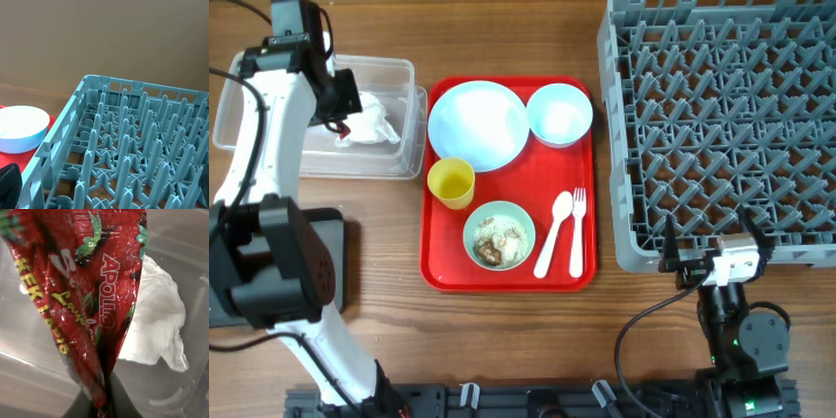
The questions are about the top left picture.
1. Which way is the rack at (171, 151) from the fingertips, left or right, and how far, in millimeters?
It's 118 millimeters right.
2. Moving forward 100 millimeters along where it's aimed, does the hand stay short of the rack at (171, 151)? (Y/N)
Y
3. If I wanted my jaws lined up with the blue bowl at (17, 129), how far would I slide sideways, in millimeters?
Approximately 186 millimeters left.
